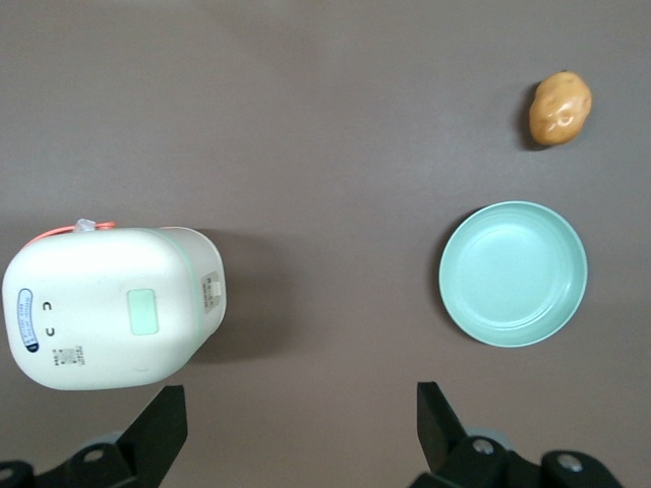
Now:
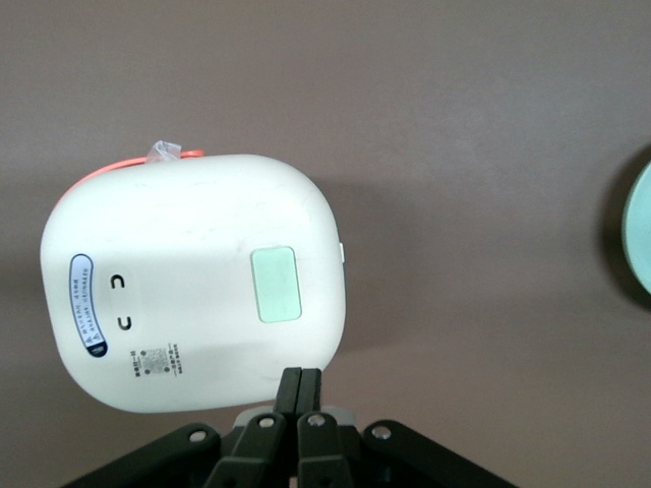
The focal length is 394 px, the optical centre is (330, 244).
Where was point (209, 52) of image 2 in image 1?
[145, 137]
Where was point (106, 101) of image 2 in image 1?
[71, 169]
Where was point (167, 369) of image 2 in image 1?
[75, 361]
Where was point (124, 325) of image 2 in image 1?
[50, 333]
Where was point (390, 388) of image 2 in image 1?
[272, 390]
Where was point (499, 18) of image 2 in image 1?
[354, 119]
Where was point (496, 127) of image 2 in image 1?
[352, 197]
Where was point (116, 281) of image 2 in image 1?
[46, 305]
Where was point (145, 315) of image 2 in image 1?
[63, 327]
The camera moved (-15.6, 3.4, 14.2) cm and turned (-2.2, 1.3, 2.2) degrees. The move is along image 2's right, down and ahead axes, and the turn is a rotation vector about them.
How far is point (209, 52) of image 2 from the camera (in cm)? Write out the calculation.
Same point in image 1: (145, 137)
Lens distortion: small
Without the rotation = (145, 137) rotated by (2.2, -1.3, -2.2) degrees = (127, 127)
Parallax in x = 127 - 209 = -82 px
Pixels from centre = 127 - 330 = -203 px
Depth = (focal length · move right - pixels from centre · move ahead) / parallax = (394 · (-15.6) - (-203) · 14.2) / (-82) = (-6146.4 - (-2882.6)) / (-82) = -3263.8 / (-82) = 39.8 cm
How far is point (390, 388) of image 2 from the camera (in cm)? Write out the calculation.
Same point in image 1: (272, 390)
Lens distortion: small
Without the rotation = (272, 390) rotated by (2.2, -1.3, -2.2) degrees = (269, 376)
Parallax in x = 269 - 390 = -121 px
Pixels from centre = 269 - 330 = -61 px
Depth = (focal length · move right - pixels from centre · move ahead) / parallax = (394 · (-15.6) - (-61) · 14.2) / (-121) = (-6146.4 - (-866.2)) / (-121) = -5280.2 / (-121) = 43.6 cm
